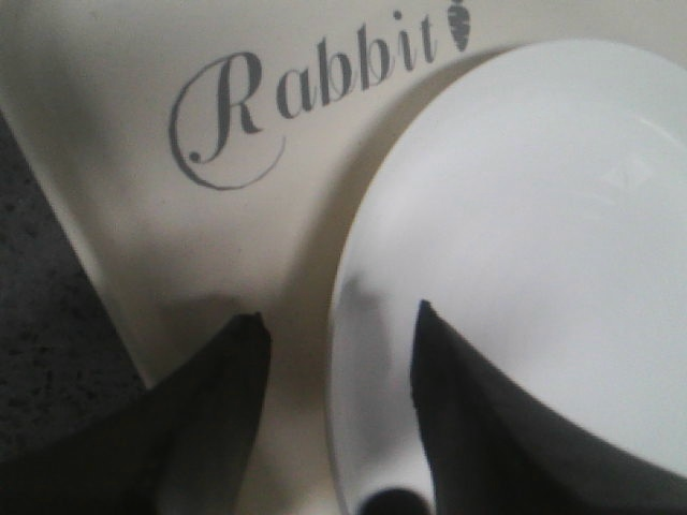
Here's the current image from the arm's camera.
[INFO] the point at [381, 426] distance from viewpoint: 140 mm
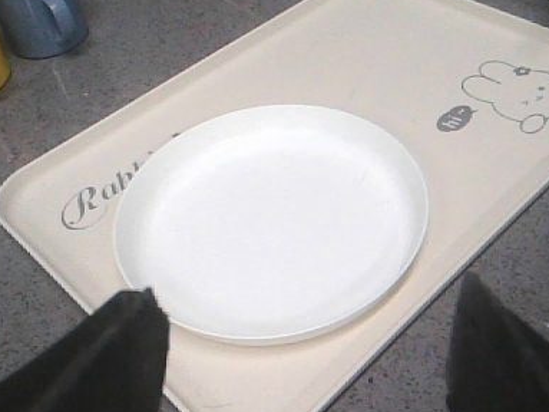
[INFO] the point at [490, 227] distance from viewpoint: 405 mm
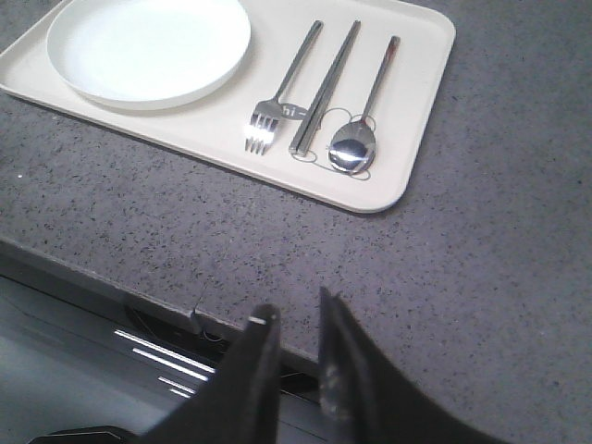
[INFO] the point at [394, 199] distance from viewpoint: 343 mm
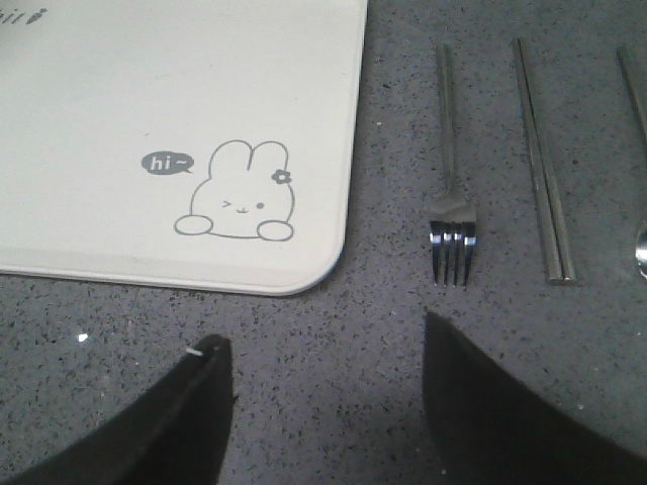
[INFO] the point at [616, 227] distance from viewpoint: 272 mm
